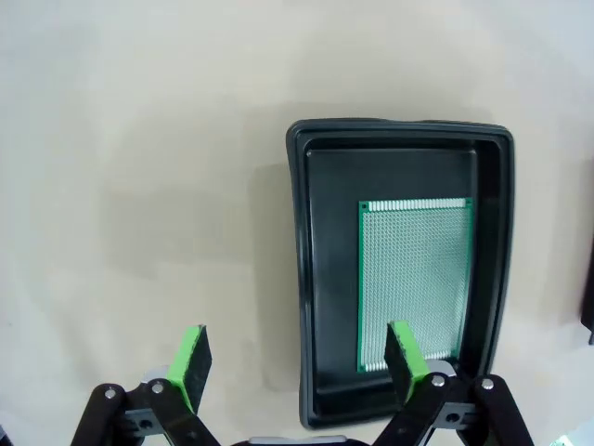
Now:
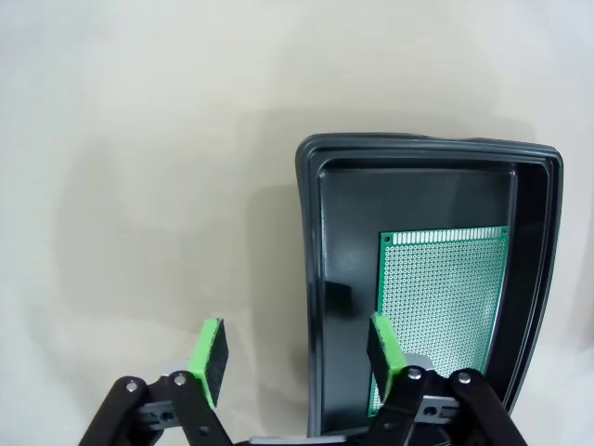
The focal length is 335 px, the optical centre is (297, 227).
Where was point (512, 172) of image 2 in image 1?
[472, 149]
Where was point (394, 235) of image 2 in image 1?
[370, 203]
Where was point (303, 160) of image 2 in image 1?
[291, 141]
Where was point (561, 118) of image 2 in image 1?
[521, 104]
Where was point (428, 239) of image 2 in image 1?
[399, 207]
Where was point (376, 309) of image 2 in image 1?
[358, 271]
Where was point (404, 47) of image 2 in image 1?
[374, 50]
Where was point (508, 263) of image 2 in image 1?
[474, 230]
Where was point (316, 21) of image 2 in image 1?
[302, 32]
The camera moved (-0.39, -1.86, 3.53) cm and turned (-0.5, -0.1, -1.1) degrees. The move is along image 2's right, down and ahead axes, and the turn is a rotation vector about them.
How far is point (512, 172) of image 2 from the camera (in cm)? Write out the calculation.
Match in image 1: (472, 149)
Lens distortion: too large to triangulate
Estimated depth ≈ 15.9 cm
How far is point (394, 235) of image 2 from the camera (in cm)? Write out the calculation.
Match in image 1: (370, 203)
Lens distortion: small
Corrected for the turn = (370, 203) rotated by (0.5, 0.1, 1.1) degrees = (371, 201)
Shift in y = 201 - 235 = -34 px
Pixels from centre = 201 - 227 = -26 px
Depth = (focal length · move down - pixels from centre · move ahead) / shift = (335 · (-1.86) - (-26) · 3.53) / (-34) = (-623.1 - (-91.78)) / (-34) = -531.32 / (-34) = 15.6 cm
